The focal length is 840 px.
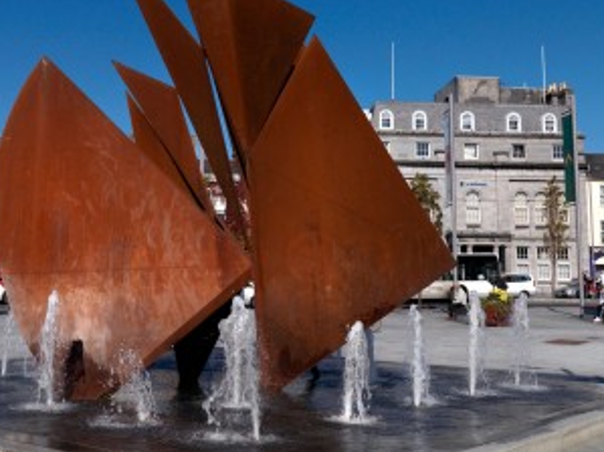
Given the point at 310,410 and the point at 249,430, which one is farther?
the point at 310,410

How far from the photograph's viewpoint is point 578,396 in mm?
11762

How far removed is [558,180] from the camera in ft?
201

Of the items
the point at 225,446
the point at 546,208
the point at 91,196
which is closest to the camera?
the point at 225,446

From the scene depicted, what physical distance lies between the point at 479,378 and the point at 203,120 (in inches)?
263

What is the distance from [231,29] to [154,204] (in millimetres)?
2078

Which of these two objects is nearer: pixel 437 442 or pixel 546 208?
pixel 437 442

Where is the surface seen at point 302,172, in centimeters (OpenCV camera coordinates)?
(0, -58, 896)

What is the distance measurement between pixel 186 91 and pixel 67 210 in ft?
6.81

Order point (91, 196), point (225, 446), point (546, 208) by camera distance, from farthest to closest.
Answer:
point (546, 208)
point (91, 196)
point (225, 446)

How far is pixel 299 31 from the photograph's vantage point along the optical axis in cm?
939

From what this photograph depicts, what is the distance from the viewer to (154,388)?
12.0m

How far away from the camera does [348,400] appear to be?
10.0 meters

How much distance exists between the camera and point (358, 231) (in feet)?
30.7

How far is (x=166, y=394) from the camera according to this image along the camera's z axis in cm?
1139

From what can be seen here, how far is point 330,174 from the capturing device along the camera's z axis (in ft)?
29.8

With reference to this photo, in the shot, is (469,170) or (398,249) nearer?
(398,249)

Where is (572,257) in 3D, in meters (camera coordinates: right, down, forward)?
(19.12, 2.11, 61.63)

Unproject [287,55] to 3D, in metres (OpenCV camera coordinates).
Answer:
(-0.16, -1.93, 9.37)

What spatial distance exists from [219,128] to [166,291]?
2.37 meters

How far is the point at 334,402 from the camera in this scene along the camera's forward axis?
1112 centimetres

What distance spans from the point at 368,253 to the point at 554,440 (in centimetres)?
261

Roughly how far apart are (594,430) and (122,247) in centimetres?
543
